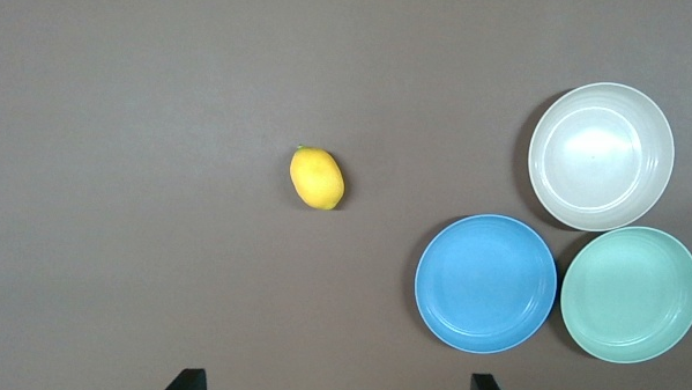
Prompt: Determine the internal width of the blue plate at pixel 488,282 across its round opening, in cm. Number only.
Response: 19

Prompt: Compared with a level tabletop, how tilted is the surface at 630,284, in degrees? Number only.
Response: 1

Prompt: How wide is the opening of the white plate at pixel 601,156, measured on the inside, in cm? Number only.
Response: 18

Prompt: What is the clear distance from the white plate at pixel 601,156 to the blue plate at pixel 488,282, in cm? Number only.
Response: 4

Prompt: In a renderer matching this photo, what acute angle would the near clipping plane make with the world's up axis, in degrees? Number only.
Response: 86

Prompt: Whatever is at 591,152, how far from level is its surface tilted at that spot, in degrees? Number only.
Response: 1

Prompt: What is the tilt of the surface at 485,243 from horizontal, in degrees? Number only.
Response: 3

